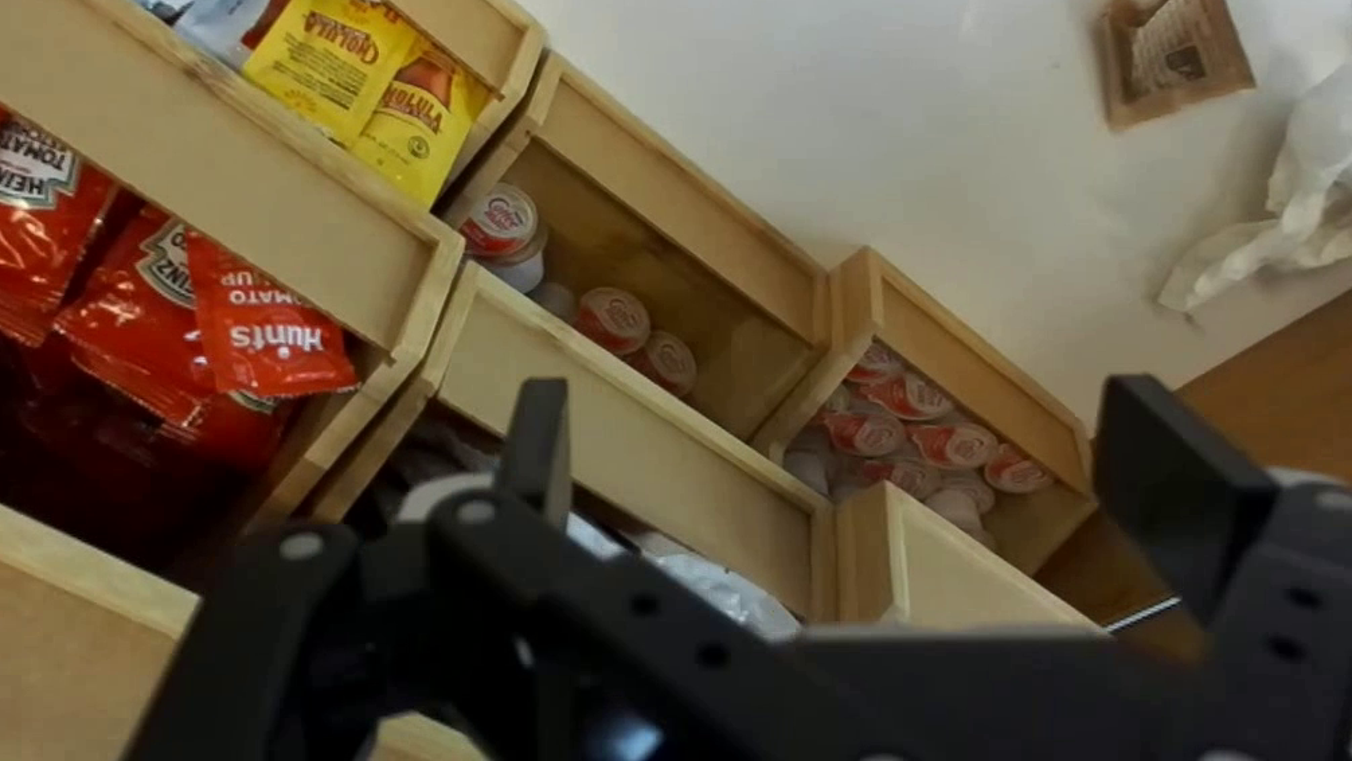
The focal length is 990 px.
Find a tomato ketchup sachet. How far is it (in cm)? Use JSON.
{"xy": [272, 339], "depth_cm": 24.1}
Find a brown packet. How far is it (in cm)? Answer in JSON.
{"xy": [1173, 57], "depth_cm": 35.2}
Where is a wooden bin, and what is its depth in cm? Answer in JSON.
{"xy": [761, 292], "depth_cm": 40.7}
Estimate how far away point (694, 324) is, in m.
0.468
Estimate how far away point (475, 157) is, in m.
0.363
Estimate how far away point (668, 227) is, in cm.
38.7
